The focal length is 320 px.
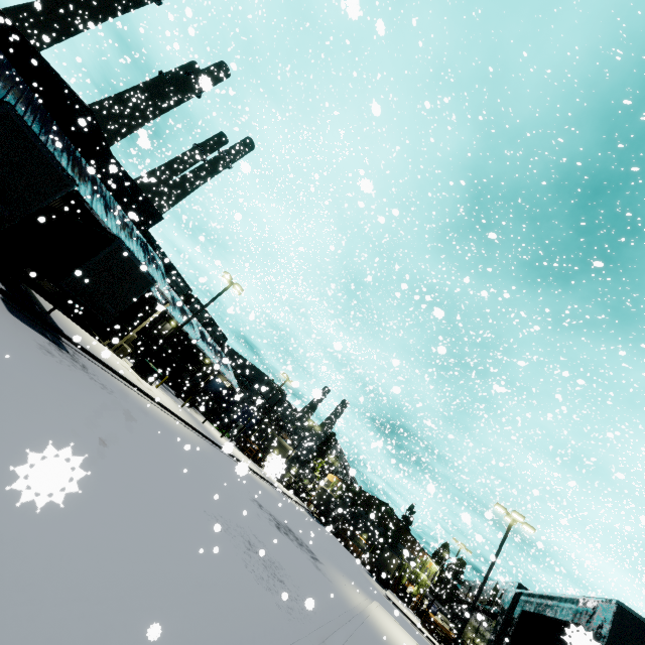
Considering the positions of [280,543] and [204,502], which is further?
[280,543]

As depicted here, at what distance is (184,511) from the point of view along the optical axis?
8930mm

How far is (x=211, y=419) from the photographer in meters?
45.4

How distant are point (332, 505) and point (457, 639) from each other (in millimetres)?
34515

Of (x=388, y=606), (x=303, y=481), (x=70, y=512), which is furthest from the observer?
(x=303, y=481)

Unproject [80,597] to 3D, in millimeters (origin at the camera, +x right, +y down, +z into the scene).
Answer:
(-2874, 3257, 3824)

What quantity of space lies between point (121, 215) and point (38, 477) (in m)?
30.4

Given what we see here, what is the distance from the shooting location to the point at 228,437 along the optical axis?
43.2 m

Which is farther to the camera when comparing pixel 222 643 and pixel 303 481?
pixel 303 481

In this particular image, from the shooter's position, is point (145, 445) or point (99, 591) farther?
point (145, 445)

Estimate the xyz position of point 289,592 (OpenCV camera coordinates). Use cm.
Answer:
(-105, 865, 1034)

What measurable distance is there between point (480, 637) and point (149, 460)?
5494cm

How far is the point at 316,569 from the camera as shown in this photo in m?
17.1

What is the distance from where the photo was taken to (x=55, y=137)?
18625 millimetres

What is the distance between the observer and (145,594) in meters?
4.80

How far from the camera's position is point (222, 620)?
5.84 metres

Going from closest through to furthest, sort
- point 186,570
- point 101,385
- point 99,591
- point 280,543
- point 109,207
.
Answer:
1. point 99,591
2. point 186,570
3. point 101,385
4. point 280,543
5. point 109,207

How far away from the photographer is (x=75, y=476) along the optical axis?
2.71 feet

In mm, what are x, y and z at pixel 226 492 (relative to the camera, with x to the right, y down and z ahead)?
(-4565, 8055, 15297)

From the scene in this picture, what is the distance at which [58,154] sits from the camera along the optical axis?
19094 mm

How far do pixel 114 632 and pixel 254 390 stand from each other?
151 feet

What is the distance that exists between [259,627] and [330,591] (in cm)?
1077

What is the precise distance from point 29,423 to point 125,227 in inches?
904
